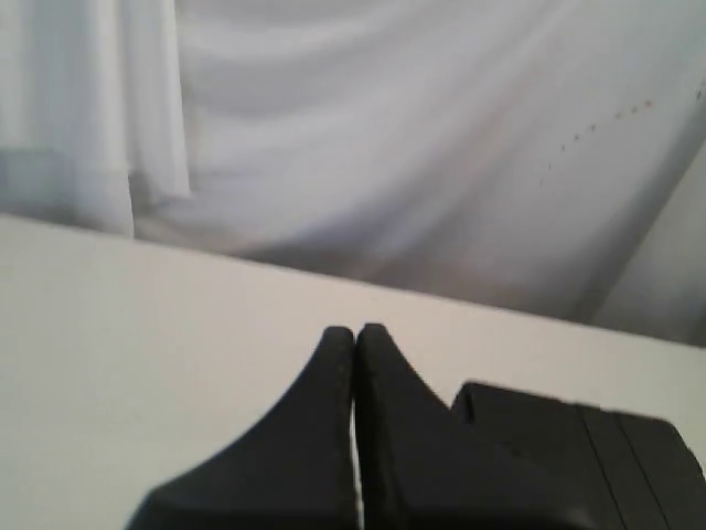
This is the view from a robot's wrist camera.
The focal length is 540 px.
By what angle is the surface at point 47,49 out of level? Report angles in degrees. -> 87
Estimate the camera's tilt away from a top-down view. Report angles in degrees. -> 60
